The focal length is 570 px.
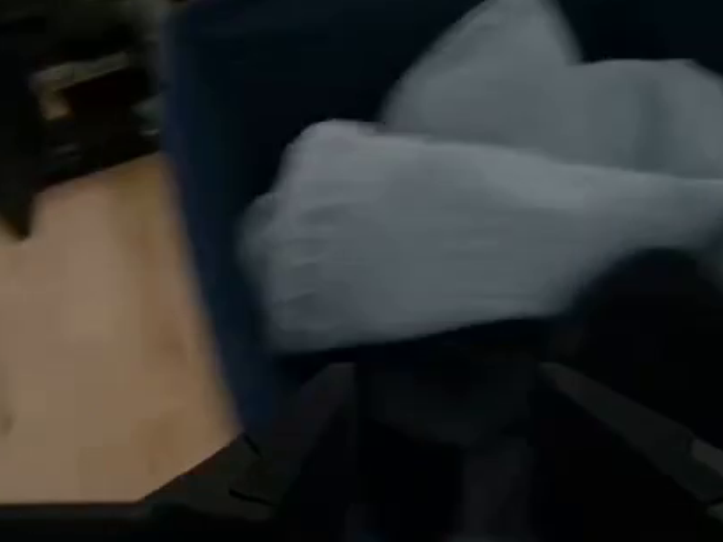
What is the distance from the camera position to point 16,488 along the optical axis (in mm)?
401

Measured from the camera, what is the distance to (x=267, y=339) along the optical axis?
18.1 cm

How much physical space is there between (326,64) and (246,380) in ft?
0.541

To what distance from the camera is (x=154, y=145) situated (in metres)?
0.588

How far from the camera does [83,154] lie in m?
0.570

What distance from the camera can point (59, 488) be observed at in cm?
39.8

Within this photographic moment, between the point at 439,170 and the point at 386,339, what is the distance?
5.7 centimetres

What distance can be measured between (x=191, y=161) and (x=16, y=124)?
0.162m

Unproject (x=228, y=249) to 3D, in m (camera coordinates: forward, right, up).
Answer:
(0.188, -0.043, 0.007)

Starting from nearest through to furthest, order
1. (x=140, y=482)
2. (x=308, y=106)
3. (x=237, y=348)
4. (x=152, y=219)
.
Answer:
(x=237, y=348) → (x=308, y=106) → (x=140, y=482) → (x=152, y=219)

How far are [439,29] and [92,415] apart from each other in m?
0.359

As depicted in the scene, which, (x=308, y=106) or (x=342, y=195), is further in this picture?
(x=308, y=106)

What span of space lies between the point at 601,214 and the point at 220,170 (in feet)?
0.458

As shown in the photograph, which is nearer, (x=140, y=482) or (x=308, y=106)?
(x=308, y=106)

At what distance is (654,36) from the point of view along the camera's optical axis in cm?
30.7

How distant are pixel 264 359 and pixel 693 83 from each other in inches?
9.21

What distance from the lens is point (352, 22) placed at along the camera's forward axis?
0.257 m

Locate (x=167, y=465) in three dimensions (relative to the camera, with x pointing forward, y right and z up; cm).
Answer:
(39.9, -13.5, -13.5)

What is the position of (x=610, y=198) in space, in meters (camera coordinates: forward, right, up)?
(0.187, 0.083, 0.024)

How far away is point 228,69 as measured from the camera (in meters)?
0.249

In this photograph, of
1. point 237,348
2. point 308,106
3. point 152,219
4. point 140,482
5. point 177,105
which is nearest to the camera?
point 237,348

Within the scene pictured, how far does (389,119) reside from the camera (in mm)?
256
